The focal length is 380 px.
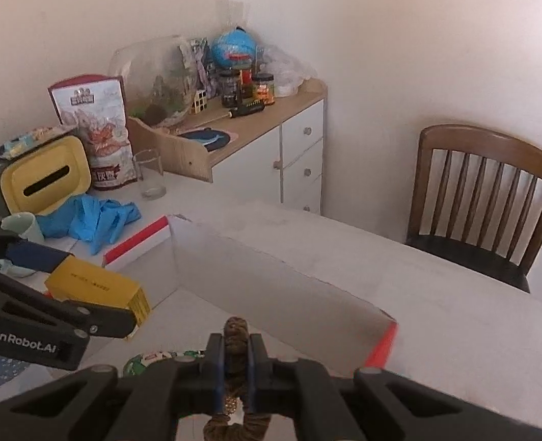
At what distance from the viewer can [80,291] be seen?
22.3 cm

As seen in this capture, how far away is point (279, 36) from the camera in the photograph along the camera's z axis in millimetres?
1135

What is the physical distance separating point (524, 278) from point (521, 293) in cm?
63.2

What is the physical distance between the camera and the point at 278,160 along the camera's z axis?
3.221ft

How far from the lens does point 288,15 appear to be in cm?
108.2

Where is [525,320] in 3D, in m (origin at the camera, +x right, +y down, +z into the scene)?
(0.341, 0.121, 0.408)

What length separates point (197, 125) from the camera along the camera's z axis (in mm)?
900

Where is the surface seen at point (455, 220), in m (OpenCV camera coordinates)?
(0.561, -0.010, 1.062)

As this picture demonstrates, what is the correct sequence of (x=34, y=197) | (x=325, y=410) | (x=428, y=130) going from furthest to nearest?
(x=428, y=130), (x=34, y=197), (x=325, y=410)

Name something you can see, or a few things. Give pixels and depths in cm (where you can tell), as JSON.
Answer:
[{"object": "small globe", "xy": [235, 48], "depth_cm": 107.7}, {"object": "white sideboard", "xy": [271, 150], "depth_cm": 93.8}, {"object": "glass", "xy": [150, 173]}]

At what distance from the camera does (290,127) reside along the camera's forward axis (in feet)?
3.27

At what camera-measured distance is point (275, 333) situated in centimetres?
40.1

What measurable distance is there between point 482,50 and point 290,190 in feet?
2.29

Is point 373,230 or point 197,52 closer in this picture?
point 197,52

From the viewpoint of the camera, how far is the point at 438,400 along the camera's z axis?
0.07 meters

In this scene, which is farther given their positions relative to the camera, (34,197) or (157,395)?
(34,197)

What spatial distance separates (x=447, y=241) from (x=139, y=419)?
1164 millimetres

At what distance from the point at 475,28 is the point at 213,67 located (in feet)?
2.56
